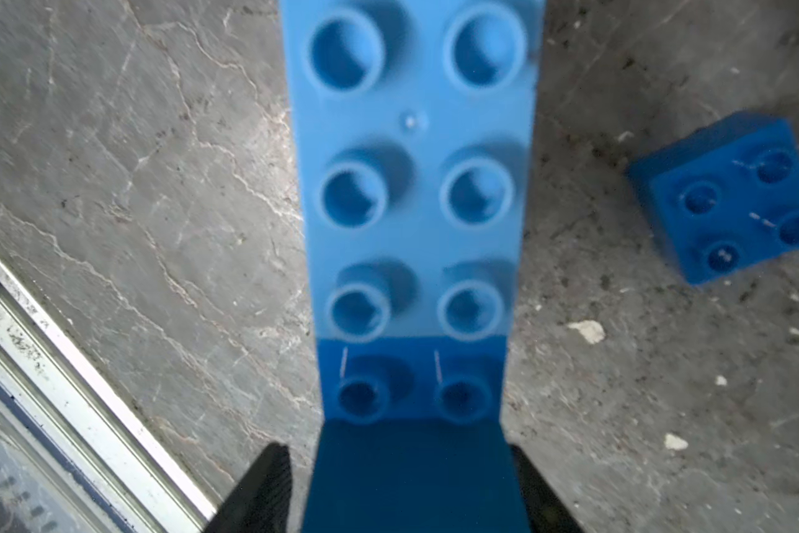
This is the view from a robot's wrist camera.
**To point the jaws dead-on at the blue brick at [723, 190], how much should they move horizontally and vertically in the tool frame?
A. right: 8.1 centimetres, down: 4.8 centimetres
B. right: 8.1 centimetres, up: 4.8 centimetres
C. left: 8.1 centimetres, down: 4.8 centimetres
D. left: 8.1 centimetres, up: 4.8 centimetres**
B

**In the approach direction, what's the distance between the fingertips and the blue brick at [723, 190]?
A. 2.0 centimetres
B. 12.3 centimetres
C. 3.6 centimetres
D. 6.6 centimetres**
C

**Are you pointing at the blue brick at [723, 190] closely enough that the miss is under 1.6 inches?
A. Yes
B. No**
B

